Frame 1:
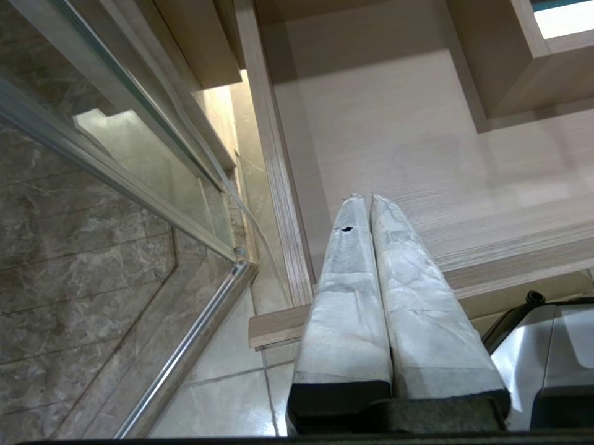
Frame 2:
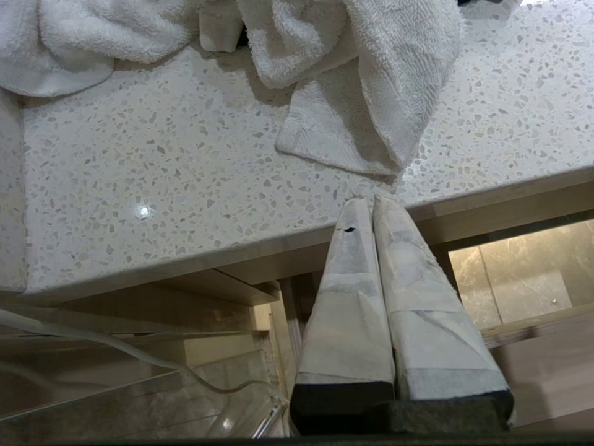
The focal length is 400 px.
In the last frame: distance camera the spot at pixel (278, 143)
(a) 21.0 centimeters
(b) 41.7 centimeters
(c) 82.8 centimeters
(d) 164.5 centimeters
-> a
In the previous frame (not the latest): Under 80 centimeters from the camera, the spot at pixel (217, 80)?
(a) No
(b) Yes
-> b
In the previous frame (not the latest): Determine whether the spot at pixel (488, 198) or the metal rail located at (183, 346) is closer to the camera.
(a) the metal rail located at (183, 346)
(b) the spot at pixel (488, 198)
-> b
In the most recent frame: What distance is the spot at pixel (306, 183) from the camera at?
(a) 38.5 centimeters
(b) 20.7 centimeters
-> b
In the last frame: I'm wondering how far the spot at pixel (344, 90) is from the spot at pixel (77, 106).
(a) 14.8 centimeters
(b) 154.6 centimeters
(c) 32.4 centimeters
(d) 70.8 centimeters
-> a
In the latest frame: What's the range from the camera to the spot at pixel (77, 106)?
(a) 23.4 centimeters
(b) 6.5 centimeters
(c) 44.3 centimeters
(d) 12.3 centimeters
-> a
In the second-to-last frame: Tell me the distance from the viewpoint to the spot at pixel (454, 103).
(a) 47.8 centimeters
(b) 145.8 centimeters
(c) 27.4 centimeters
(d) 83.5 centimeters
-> a
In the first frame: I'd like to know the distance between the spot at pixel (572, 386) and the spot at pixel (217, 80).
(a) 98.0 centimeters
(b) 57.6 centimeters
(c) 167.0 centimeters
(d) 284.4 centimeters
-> b
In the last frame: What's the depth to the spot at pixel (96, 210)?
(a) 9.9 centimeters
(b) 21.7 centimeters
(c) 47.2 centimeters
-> b
